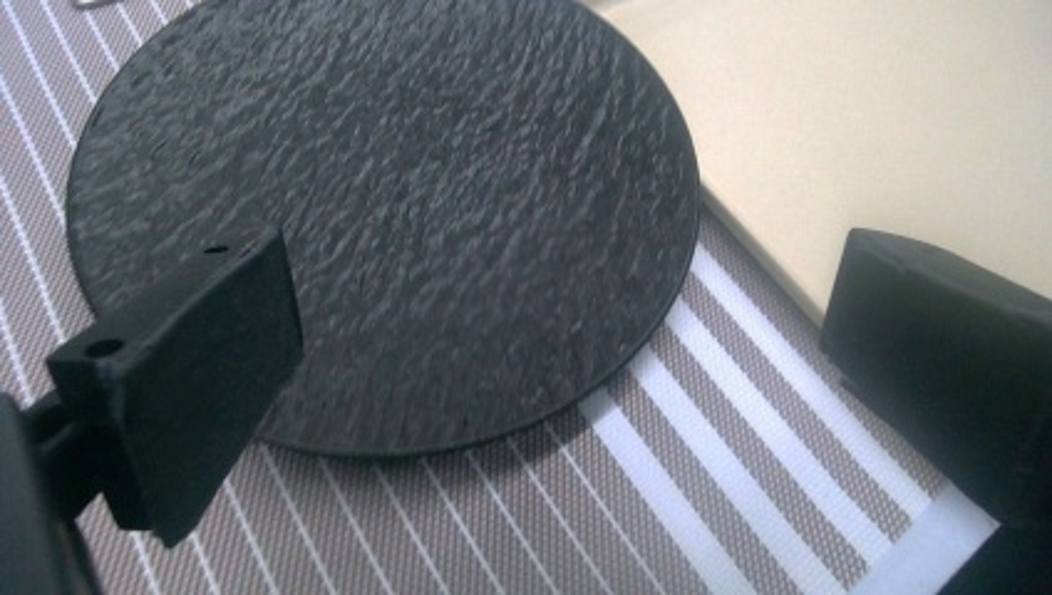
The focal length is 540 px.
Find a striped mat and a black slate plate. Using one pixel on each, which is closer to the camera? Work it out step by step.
Striped mat: pixel (695, 497), depth ~ 16.9 cm
Black slate plate: pixel (385, 209), depth ~ 19.1 cm
Depths: 16.9 < 19.1
Closer to the camera: striped mat
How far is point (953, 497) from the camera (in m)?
0.18
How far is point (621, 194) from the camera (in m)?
0.19
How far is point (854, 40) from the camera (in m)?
0.27
